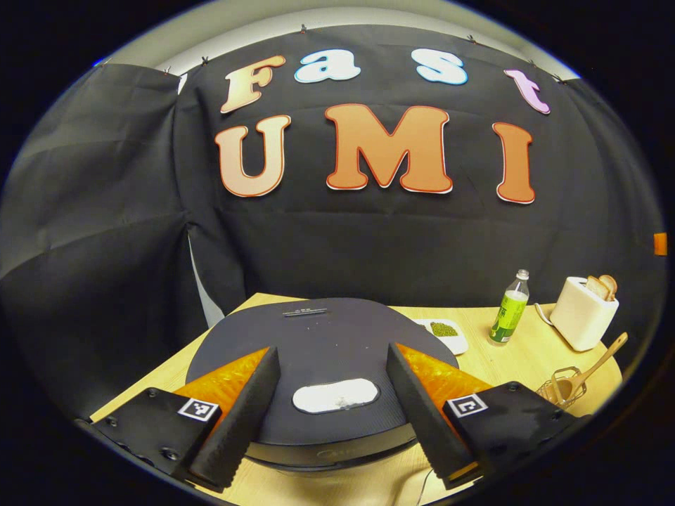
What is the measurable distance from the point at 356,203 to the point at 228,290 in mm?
750

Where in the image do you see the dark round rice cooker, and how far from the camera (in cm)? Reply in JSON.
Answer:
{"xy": [328, 338], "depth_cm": 19.2}

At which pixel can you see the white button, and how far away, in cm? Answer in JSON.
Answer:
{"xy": [335, 396], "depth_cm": 11.5}

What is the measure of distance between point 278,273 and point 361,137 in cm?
59.6

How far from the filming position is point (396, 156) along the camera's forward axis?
0.55 metres

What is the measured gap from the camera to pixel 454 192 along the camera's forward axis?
557 mm

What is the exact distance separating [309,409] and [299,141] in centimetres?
70.0

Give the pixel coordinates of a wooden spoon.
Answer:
[600,361]

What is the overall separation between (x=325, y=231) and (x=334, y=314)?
0.47 metres

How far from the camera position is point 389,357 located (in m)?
0.14

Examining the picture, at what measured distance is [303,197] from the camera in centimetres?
66.1

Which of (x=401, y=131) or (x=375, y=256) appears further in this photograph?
(x=375, y=256)

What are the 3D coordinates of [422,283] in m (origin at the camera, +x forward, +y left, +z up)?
(0.663, -0.268, -0.108)

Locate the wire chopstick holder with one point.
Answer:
(553,392)

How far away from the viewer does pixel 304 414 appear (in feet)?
0.32

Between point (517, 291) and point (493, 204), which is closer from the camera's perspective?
point (517, 291)

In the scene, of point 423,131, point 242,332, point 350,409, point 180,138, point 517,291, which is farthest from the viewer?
point 180,138

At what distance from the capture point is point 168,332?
70.9 centimetres

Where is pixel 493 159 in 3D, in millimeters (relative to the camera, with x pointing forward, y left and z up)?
(495, -468, 315)

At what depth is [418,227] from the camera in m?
0.61

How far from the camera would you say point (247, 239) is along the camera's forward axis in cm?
79.0
